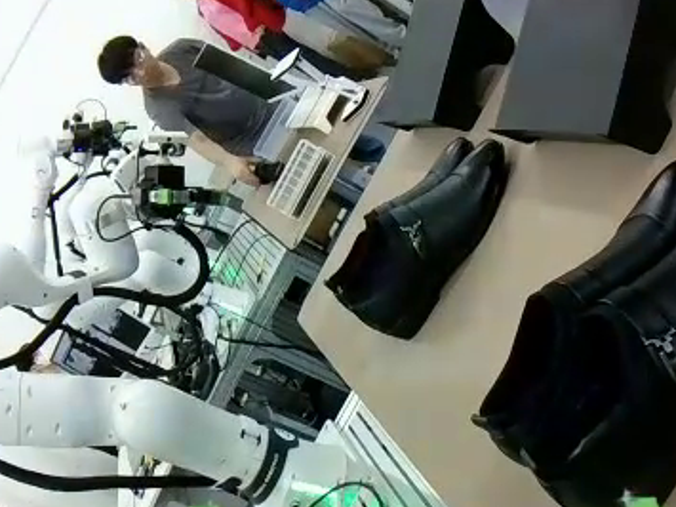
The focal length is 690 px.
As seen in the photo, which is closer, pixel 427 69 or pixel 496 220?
pixel 496 220

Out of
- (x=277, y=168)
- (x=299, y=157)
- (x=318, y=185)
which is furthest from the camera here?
(x=277, y=168)

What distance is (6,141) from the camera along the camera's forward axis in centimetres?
328.7

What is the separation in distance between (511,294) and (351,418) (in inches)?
22.65

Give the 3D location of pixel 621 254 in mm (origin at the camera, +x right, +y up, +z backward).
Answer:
(210, 2, -483)

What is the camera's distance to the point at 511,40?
3.314 ft

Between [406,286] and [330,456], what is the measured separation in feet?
1.43

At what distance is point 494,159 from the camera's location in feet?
2.67

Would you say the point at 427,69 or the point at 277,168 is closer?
the point at 427,69

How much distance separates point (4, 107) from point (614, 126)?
3389 millimetres

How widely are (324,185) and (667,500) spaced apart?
51.24 inches

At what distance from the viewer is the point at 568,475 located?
0.39 metres

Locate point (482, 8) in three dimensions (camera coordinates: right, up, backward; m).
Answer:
(0.205, 0.364, -0.960)

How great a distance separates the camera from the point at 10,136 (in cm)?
328.7

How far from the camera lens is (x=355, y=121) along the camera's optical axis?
172.8 cm

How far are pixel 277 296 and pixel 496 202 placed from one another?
93.7 cm

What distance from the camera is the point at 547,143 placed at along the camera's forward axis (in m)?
0.77

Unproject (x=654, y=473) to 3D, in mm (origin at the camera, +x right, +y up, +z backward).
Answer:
(201, -138, -391)

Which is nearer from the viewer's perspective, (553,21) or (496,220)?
(553,21)

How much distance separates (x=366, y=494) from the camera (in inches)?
39.52

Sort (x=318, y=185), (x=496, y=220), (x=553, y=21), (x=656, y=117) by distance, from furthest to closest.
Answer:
(x=318, y=185) > (x=496, y=220) > (x=553, y=21) > (x=656, y=117)

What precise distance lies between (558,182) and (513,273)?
0.11 m

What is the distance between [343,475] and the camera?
1076 mm
